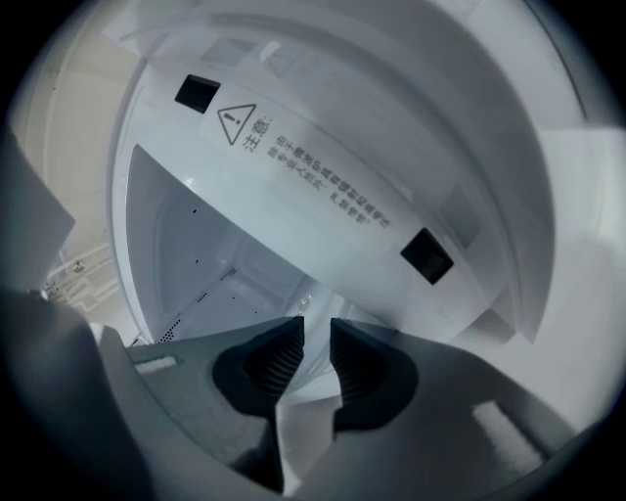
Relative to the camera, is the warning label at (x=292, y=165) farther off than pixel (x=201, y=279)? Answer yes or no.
no

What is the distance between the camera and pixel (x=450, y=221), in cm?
3.8 cm

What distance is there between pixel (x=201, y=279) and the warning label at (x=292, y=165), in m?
0.296 m

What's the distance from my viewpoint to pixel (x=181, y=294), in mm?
176 mm

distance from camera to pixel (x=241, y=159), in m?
0.037 m

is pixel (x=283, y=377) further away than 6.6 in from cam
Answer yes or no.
no

